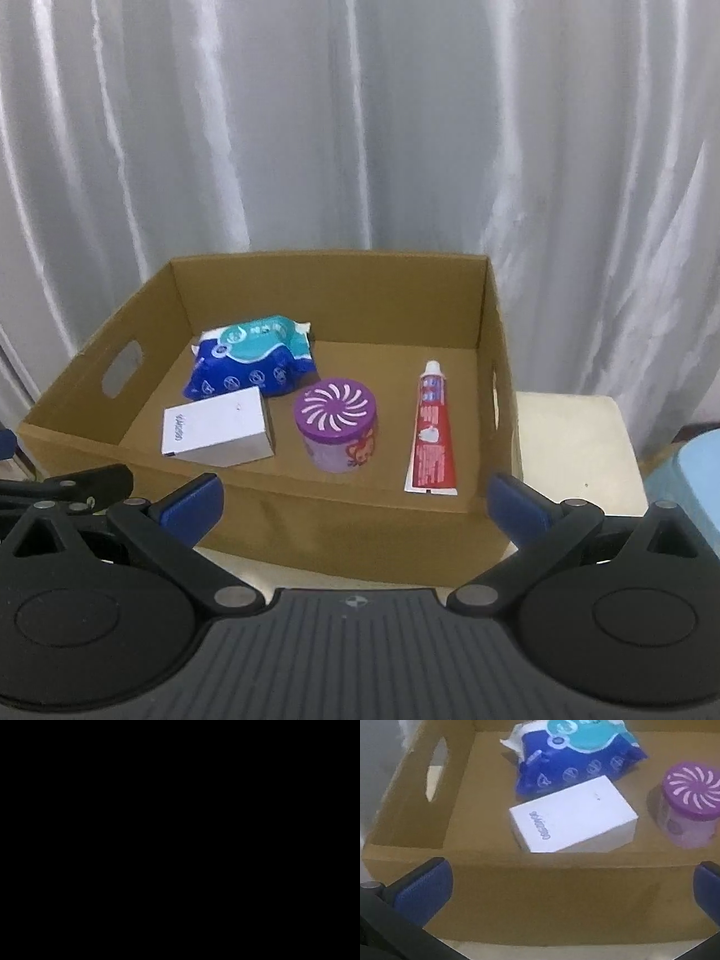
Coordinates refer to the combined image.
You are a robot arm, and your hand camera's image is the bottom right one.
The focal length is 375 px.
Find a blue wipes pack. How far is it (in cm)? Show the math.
Location: (577, 753)
Endpoints: (518, 763), (634, 736)
Apparent size = sqrt((634 - 518)**2 + (763 - 736)**2) = 119 px
Real size ~ 12.0 cm
Distance from the camera = focal length * real size / apparent size = 375 * 12.0 / 119 = 37.8 cm
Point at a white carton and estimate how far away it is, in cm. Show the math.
Location: (572, 821)
Endpoints: (519, 842), (629, 805)
Apparent size = sqrt((629 - 519)**2 + (842 - 805)**2) = 116 px
Real size ~ 10.0 cm
Distance from the camera = focal length * real size / apparent size = 375 * 10.0 / 116 = 32.3 cm
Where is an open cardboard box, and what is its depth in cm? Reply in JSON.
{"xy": [492, 876], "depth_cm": 21.0}
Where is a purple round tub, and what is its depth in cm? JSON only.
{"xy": [695, 804], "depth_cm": 30.7}
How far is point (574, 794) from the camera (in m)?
0.333
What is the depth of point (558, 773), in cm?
35.4
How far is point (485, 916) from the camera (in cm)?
24.3
